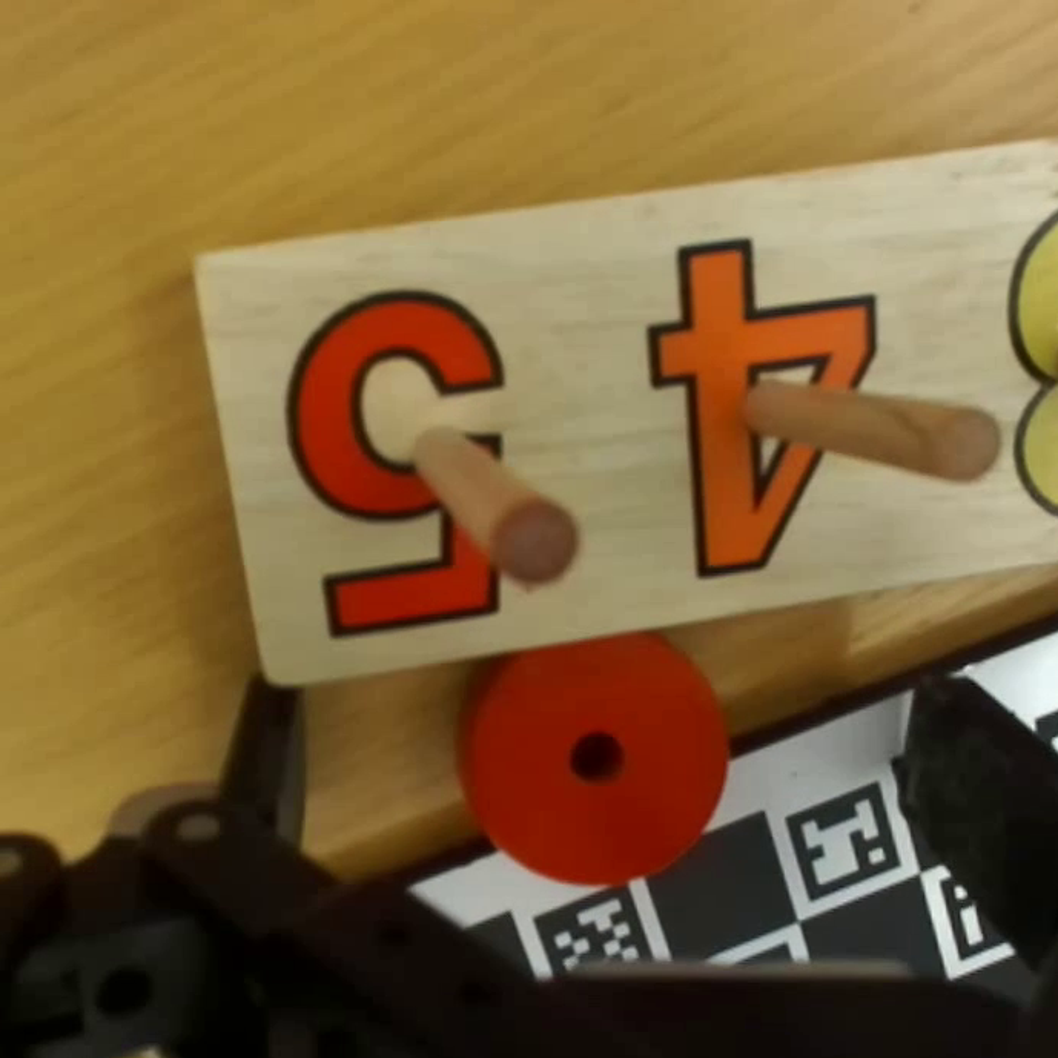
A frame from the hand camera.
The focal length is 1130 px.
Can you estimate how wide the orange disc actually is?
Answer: 3.6 centimeters
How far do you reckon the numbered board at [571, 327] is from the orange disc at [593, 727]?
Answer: 5.3 centimeters
